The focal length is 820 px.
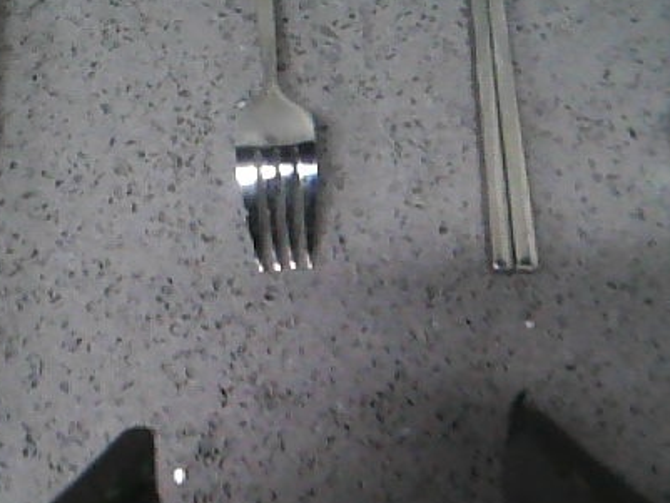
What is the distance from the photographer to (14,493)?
223 mm

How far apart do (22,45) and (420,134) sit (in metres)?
0.130

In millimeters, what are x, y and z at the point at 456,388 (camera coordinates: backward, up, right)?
(-233, -39, 34)

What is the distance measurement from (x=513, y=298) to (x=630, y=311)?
0.110 ft

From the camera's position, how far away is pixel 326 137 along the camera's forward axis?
10.05 inches

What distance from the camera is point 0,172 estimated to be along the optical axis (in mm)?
249

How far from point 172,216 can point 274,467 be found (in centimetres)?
8.0

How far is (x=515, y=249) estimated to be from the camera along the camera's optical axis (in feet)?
0.796

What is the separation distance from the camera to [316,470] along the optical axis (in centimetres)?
22.6

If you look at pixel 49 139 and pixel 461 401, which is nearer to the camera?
pixel 461 401

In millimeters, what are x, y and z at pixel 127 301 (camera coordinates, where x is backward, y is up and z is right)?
(-239, -15, -60)

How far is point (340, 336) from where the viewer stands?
237 millimetres

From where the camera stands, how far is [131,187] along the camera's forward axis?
24.9 centimetres

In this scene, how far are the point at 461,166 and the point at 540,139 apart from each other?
0.026m

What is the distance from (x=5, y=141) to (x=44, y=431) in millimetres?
90

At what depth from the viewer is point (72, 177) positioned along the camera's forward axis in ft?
0.819

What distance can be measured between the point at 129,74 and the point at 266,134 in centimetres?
5.4

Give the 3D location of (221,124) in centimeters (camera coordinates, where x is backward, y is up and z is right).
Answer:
(-25.6, 4.0, -3.5)

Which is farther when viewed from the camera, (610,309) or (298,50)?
(298,50)

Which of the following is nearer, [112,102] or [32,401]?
[32,401]

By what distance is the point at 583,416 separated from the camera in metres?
0.232
